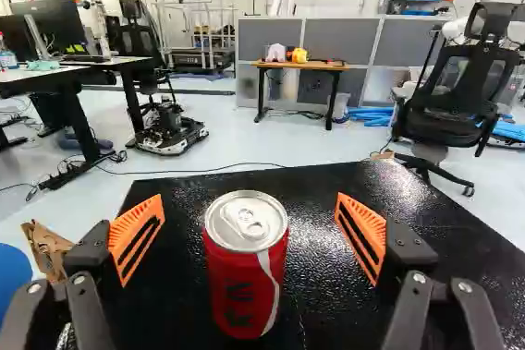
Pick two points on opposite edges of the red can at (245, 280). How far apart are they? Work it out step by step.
Actual size ≈ 11.6 cm
Edge pixels: (245, 190), (245, 339)
Size in pixels = 339 - 190 = 149 px
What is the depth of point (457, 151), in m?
2.158
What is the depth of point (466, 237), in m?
0.257
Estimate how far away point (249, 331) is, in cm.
16.7
